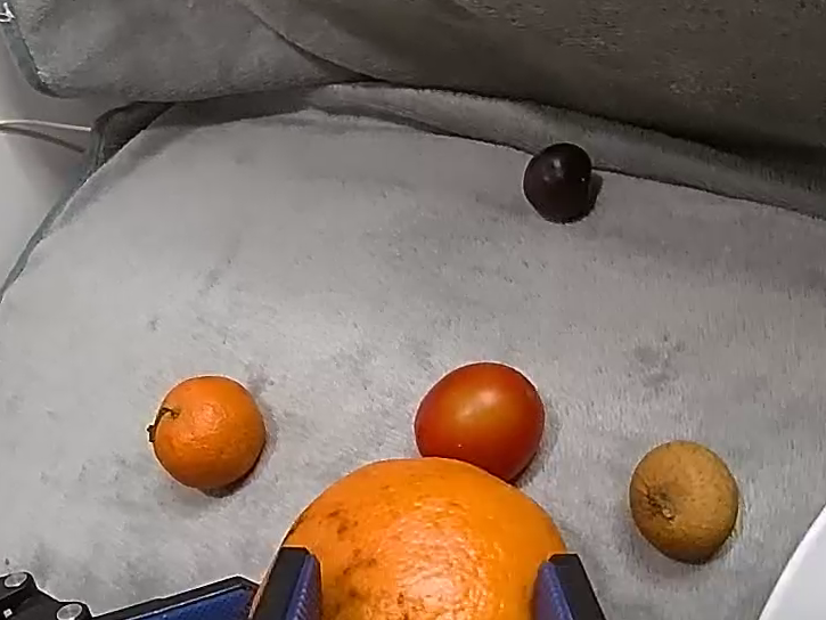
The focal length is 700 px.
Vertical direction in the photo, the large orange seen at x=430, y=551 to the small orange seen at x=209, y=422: up.
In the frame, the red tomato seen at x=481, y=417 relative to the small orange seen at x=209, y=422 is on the right.
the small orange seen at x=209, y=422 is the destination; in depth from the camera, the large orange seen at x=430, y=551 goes farther
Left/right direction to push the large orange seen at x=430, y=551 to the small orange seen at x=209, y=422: left.
